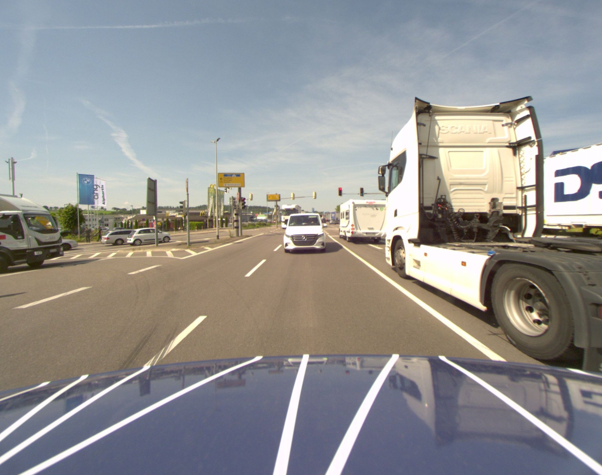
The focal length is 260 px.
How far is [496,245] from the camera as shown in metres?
5.98

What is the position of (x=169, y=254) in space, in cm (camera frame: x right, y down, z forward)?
(-750, 94, 1543)

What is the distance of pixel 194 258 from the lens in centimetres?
1231

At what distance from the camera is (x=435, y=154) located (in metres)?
5.59

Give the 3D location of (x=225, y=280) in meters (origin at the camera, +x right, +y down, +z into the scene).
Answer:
(-2.10, 1.20, 7.56)

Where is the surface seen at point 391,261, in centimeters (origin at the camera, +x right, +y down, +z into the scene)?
(246, 65, 714)

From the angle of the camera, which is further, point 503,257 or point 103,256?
point 103,256

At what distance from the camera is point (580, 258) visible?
123 inches

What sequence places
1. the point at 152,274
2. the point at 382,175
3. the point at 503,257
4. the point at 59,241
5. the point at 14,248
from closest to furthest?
the point at 503,257
the point at 382,175
the point at 152,274
the point at 14,248
the point at 59,241

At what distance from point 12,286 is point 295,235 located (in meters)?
9.56

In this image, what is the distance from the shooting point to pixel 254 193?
1895 inches

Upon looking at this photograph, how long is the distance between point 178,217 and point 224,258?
60082 mm

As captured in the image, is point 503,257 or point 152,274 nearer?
point 503,257

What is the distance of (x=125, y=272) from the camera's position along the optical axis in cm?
969

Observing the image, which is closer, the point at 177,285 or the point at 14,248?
the point at 177,285

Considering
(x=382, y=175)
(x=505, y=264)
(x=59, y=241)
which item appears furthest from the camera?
(x=59, y=241)

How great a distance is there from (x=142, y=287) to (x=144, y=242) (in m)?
20.1

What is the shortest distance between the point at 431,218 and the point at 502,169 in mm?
1875

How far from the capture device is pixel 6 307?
19.6 feet

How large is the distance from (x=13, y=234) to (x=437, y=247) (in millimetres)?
16503

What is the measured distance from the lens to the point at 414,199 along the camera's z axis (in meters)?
5.44

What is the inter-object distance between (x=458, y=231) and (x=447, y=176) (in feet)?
3.93

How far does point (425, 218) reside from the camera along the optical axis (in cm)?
569
